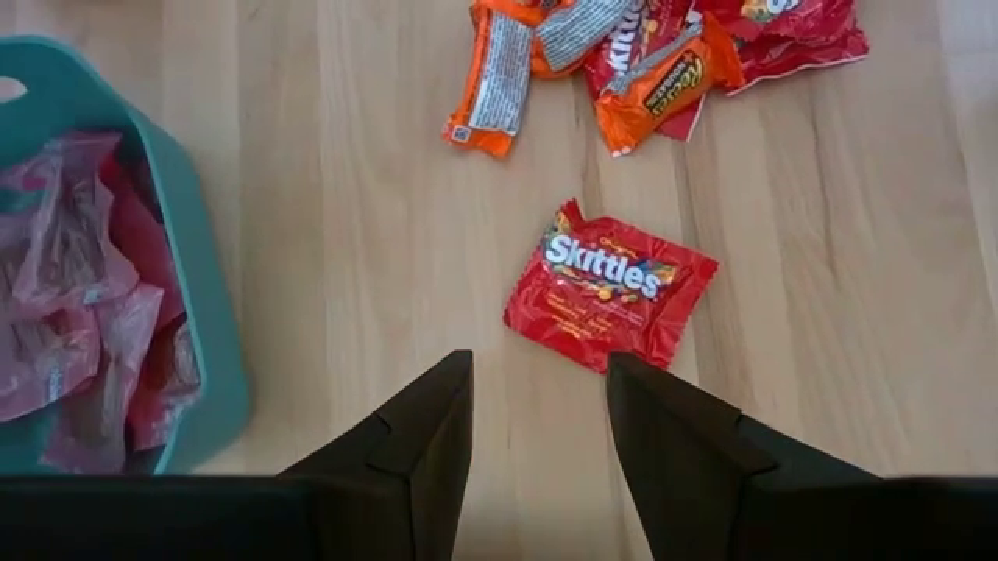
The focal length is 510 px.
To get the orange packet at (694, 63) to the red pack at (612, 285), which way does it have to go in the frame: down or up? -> down
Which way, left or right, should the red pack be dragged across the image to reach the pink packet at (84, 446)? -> left
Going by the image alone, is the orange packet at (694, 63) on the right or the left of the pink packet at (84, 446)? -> right
